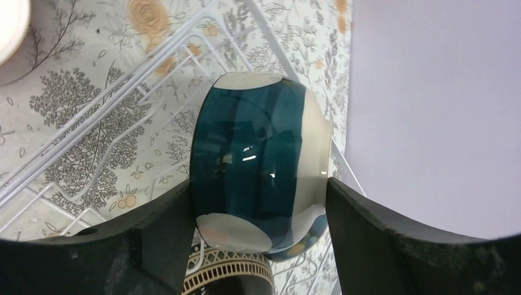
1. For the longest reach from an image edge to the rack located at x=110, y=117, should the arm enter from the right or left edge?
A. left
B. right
B
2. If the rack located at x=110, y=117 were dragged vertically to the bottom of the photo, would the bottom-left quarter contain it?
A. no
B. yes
B
